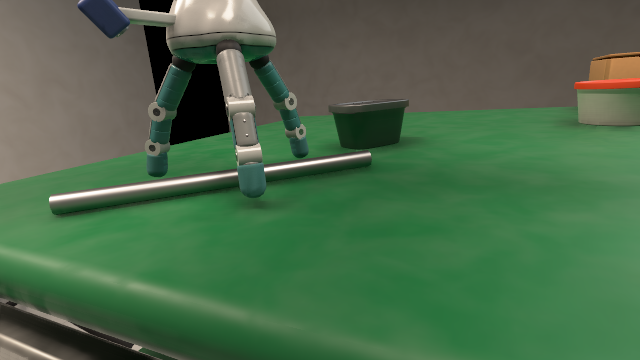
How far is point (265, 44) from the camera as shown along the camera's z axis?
277mm

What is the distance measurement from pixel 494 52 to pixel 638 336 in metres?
6.203

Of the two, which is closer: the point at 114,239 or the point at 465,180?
the point at 114,239

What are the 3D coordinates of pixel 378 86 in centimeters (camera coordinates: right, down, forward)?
(104.8, -167.5, 622.3)

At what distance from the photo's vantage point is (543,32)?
5.050 metres

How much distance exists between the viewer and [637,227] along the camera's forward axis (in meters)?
0.172

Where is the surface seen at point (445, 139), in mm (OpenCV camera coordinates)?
(166, -53, 458)

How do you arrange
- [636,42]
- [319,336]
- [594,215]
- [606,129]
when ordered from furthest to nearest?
[636,42], [606,129], [594,215], [319,336]

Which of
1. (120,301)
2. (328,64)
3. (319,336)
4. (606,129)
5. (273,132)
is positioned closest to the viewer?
(319,336)

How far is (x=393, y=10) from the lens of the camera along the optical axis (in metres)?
5.793

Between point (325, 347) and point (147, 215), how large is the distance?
180 mm

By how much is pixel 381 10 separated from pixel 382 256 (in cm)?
648.1

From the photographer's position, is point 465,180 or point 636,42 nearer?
point 465,180

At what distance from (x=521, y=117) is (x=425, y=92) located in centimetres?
566.0

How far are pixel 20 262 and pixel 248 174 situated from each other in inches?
5.24

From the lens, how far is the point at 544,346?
4.01 inches

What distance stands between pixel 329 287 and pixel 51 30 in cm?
584.4

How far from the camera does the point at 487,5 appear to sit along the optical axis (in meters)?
5.241

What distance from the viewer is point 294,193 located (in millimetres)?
269

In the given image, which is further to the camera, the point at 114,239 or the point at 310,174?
the point at 310,174

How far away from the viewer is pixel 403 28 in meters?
5.803

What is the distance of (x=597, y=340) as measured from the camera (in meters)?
0.103

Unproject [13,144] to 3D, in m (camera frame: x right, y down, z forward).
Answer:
(-3.647, -0.422, 4.133)
